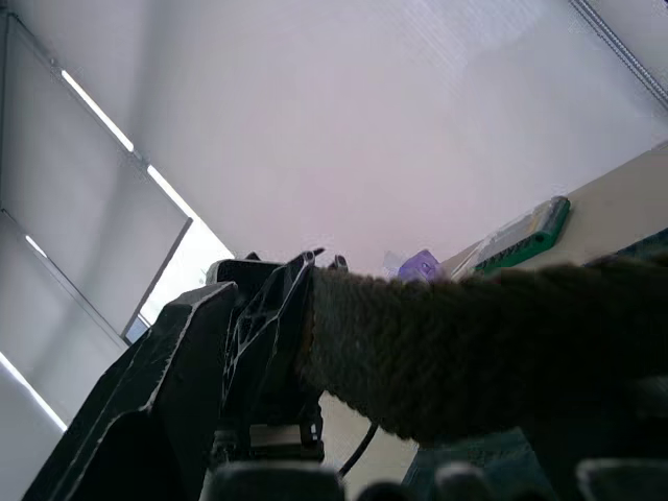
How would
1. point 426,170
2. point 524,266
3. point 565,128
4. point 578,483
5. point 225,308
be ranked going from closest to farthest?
1. point 578,483
2. point 225,308
3. point 524,266
4. point 565,128
5. point 426,170

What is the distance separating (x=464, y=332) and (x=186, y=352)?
4.7 centimetres

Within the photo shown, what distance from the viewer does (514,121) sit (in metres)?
0.845

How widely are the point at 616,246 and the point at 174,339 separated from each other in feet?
1.570

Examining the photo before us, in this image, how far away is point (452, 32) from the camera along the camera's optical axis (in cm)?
83.5

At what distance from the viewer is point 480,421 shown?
7.2cm

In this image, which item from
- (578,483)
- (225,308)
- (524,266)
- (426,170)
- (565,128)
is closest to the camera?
(578,483)

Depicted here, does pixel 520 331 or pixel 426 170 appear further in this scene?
pixel 426 170

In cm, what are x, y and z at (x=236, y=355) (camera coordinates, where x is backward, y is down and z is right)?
(-14.8, 3.8, -3.6)

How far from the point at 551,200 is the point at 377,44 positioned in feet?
1.839

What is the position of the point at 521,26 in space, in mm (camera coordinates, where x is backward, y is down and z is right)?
(-749, -414, 344)

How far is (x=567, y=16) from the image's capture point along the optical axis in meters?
0.695

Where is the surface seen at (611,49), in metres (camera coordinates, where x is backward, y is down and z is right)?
(-0.673, -0.334, 0.459)

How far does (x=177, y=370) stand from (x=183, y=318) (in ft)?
0.036

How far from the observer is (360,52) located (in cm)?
97.9

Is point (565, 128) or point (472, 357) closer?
point (472, 357)

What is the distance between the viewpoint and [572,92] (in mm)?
748

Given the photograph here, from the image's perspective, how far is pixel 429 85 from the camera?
3.025ft

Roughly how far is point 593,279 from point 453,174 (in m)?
0.987

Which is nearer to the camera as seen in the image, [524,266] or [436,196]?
[524,266]

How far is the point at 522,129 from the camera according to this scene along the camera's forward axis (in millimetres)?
842

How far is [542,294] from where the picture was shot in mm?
60

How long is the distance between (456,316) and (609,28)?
0.819m
